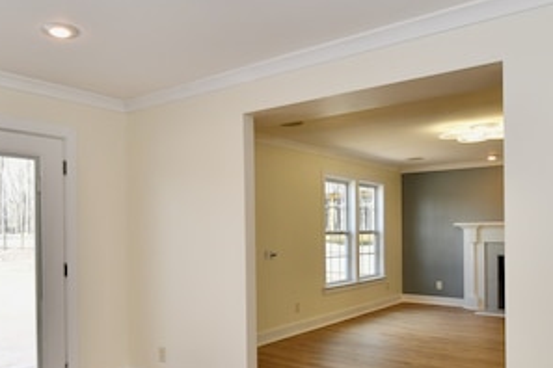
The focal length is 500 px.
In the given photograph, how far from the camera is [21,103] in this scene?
11.9ft

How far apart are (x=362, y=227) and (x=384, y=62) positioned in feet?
17.8

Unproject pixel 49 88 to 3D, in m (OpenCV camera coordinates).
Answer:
(-1.73, -0.71, 3.78)

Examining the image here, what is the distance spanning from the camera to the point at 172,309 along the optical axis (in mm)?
3905

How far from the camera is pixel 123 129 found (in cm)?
436

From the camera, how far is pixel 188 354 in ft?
12.4

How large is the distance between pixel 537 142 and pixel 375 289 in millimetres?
6046

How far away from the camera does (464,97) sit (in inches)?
179

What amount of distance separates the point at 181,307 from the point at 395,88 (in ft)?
7.36

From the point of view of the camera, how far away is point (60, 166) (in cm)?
379

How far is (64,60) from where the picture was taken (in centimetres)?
328

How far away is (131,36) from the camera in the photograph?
9.57 feet

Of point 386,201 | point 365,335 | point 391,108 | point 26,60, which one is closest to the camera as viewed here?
point 26,60

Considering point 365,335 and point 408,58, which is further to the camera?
point 365,335

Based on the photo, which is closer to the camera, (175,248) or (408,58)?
(408,58)

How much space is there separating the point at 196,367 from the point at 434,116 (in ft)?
10.9

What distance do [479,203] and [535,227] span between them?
254 inches

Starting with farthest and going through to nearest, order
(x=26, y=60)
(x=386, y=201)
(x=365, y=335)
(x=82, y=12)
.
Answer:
1. (x=386, y=201)
2. (x=365, y=335)
3. (x=26, y=60)
4. (x=82, y=12)

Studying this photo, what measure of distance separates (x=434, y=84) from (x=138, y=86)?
2.16m

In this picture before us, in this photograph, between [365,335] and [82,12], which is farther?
[365,335]

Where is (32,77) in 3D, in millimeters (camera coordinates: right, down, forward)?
(-1773, -758, 3615)

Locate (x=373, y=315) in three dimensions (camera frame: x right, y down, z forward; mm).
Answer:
(1475, 2065, 7735)

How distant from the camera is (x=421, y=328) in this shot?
6755 mm
